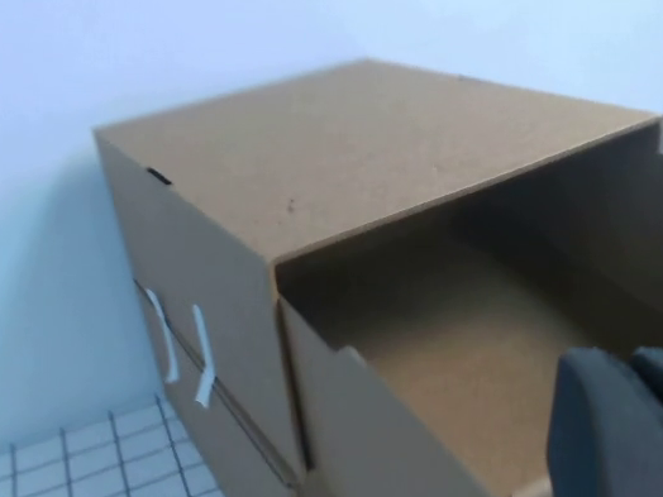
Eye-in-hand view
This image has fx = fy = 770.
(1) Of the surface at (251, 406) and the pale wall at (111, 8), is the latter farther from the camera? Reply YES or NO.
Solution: YES
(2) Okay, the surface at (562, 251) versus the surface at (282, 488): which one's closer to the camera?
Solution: The surface at (282, 488) is in front.
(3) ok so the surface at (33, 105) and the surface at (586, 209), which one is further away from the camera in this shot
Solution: The surface at (33, 105), by depth.
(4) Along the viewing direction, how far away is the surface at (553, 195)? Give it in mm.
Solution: Roughly 541 mm.
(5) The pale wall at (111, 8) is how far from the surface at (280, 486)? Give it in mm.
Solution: roughly 388 mm
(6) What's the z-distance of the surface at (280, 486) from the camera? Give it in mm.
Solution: Depth: 480 mm.
